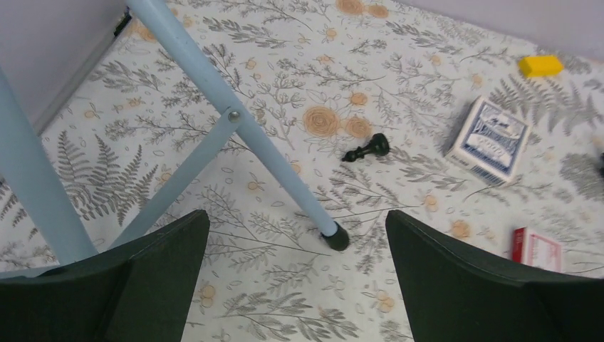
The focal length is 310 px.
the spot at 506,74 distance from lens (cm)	39.8
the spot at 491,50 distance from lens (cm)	41.4
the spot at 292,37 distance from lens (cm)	37.6
